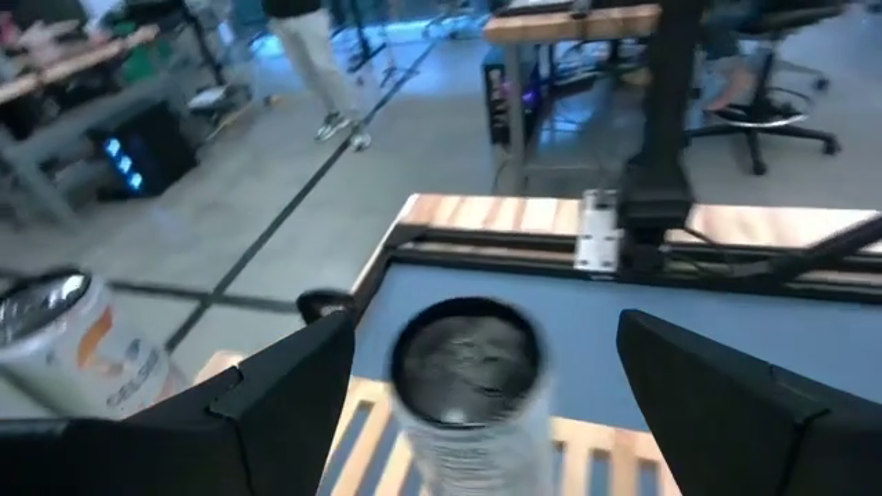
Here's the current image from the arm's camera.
**Question:** In the gripper's frame, where vertically is the can at (77, 358) compared with the gripper's line of pointing?
A) 0.072m down
B) 0.072m up
**Answer:** A

**Question:** Depth estimate for the pull-tab lid at (44, 295), please.
A) 0.933m
B) 0.114m
C) 0.229m
D) 0.463m
**Answer:** C

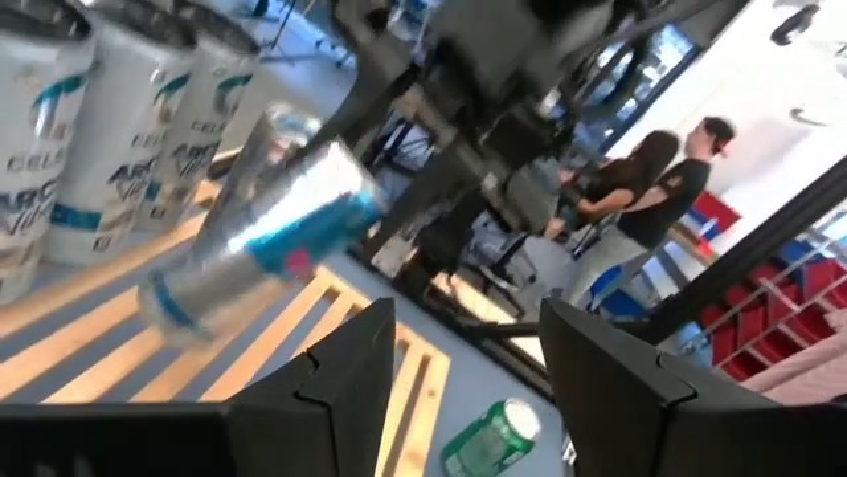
**Question:** In the gripper's frame, where vertically is the green can at (495, 441) compared with the gripper's line of pointing?
A) 0.323m down
B) 0.323m up
**Answer:** A

**Question:** Depth estimate for the silver can at (228, 48), please.
A) 0.252m
B) 0.053m
C) 0.150m
D) 0.089m
**Answer:** A

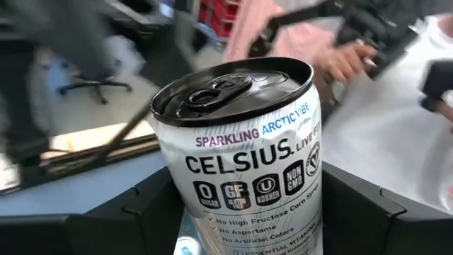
**Question:** In the gripper's frame, where vertically is the can at (241, 125) compared with the gripper's line of pointing?
A) 0.035m down
B) 0.035m up
**Answer:** B

**Question:** Depth estimate for the pull-tab lid at (236, 91), please.
A) 0.132m
B) 0.080m
**Answer:** B

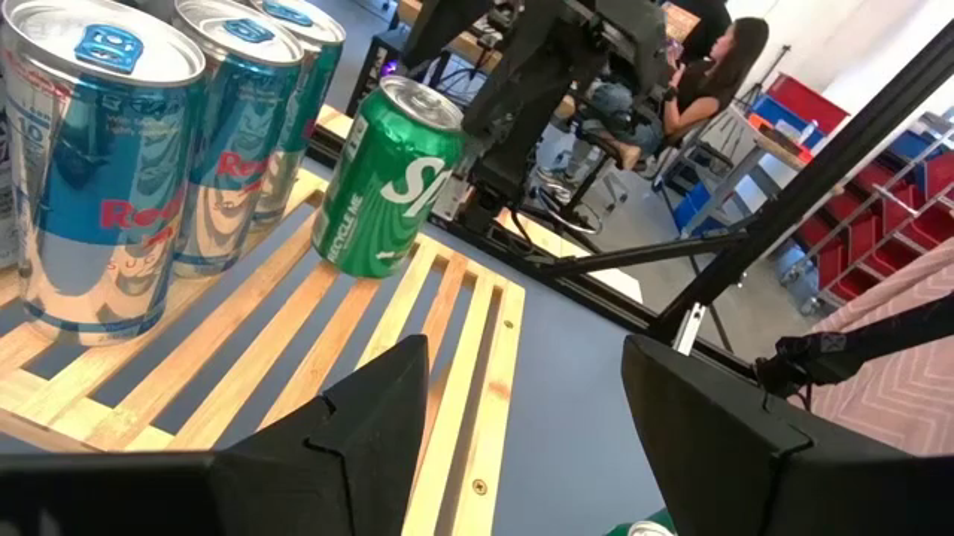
**Question:** In the gripper's frame, where vertically is the silver-and-blue can at (105, 69) compared with the gripper's line of pointing?
A) 0.064m up
B) 0.064m down
**Answer:** A

**Question:** Depth estimate for the green Sprite can at (403, 151), please.
A) 0.453m
B) 0.259m
**Answer:** B

